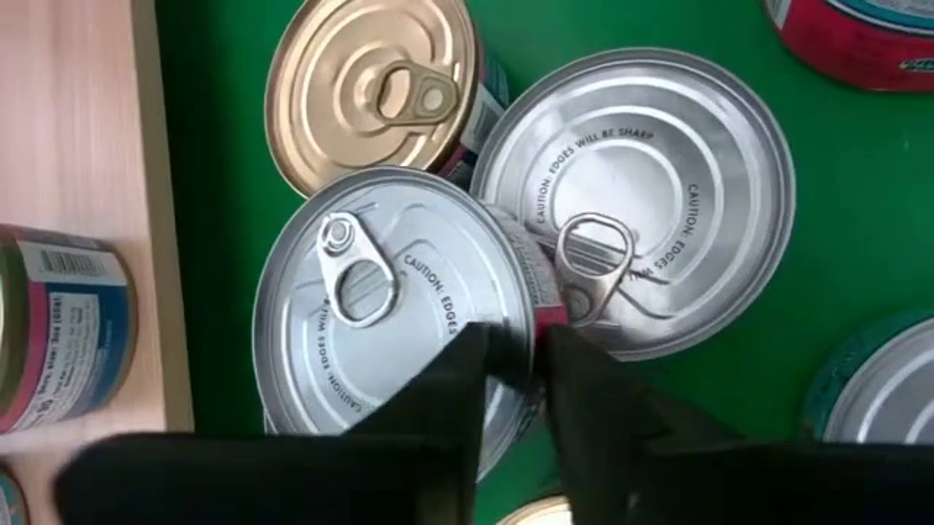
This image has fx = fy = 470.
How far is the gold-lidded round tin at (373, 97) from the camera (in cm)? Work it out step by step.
Real size ~ 8.8 cm
Opposite edges: (266, 97), (507, 97)
Size in the image = 507 - 266 = 241 px
Depth = focal length * real size / size in the image = 470 * 8.8 / 241 = 17.2 cm
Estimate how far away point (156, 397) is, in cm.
18.7
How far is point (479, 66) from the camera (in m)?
0.144
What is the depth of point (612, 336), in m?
0.127
